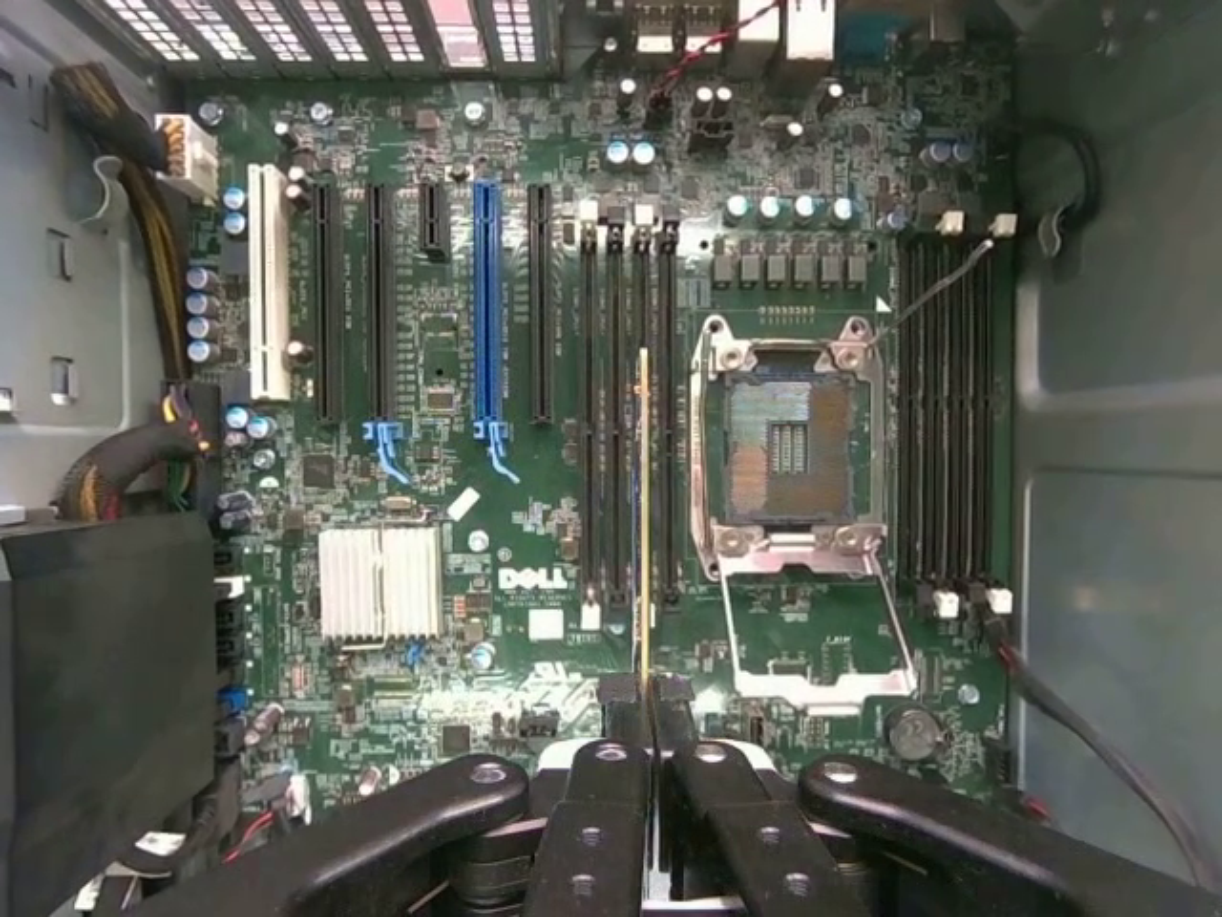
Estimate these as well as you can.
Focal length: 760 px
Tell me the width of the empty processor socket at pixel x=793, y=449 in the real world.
0.077 m
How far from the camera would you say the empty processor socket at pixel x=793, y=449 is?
0.294 m
